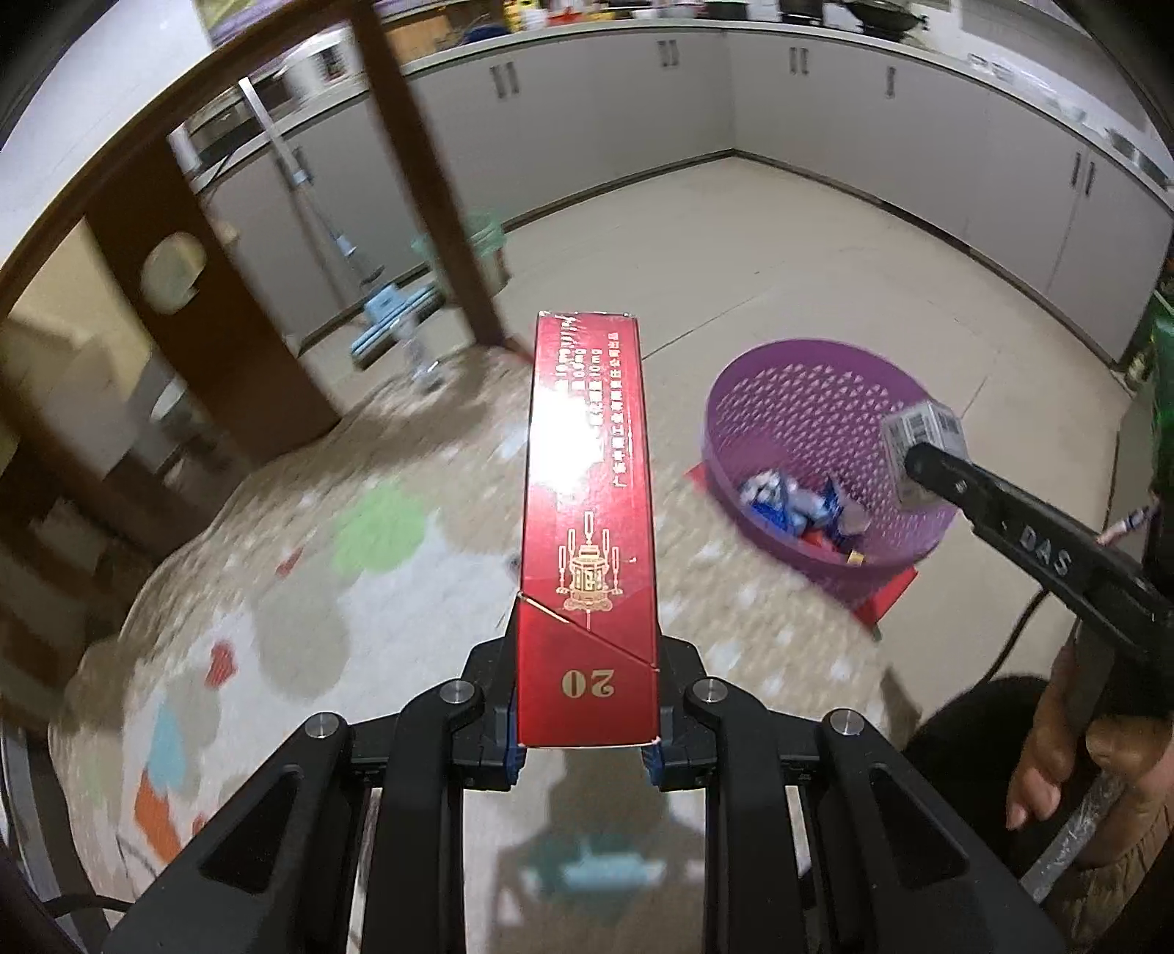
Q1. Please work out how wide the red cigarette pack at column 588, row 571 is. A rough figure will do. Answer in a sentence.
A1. The estimated width of the red cigarette pack at column 588, row 571 is 22 millimeters.

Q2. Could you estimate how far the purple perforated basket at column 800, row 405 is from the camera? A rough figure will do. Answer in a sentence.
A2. The depth of the purple perforated basket at column 800, row 405 is 399 millimeters.

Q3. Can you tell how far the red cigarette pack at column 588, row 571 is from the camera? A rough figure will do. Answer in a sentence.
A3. Along the camera's viewing axis, the red cigarette pack at column 588, row 571 is 74 millimeters out.

